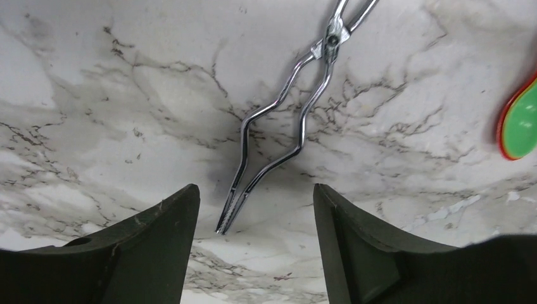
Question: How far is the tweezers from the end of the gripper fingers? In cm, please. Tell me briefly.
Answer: Measured from the fingertips, the tweezers are 7.8 centimeters away.

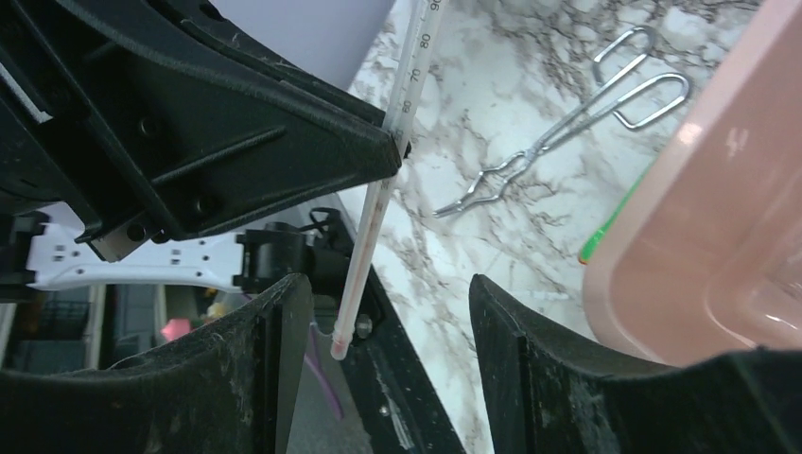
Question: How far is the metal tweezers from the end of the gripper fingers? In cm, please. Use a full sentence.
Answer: Measured from the fingertips, the metal tweezers are 26.3 centimeters away.

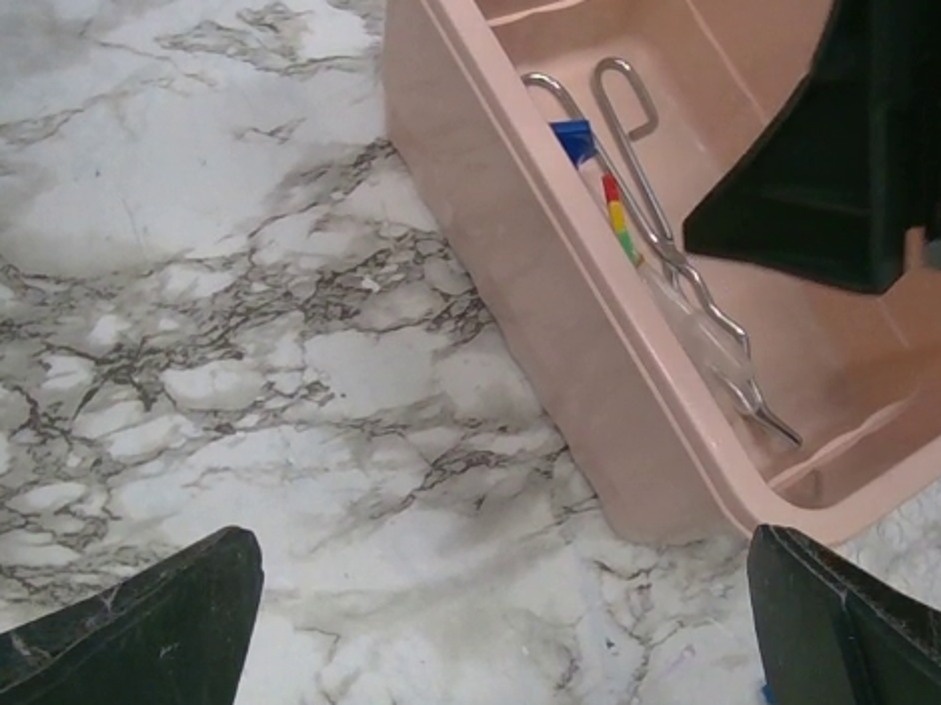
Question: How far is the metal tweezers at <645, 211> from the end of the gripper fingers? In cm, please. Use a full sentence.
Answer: Measured from the fingertips, the metal tweezers at <645, 211> are 34.1 centimeters away.

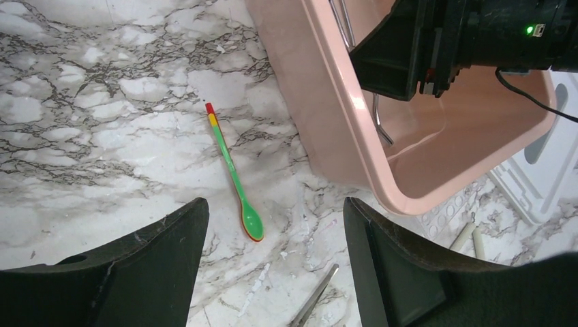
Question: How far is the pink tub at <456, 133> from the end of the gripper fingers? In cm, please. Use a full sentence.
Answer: Measured from the fingertips, the pink tub is 26.8 centimeters away.

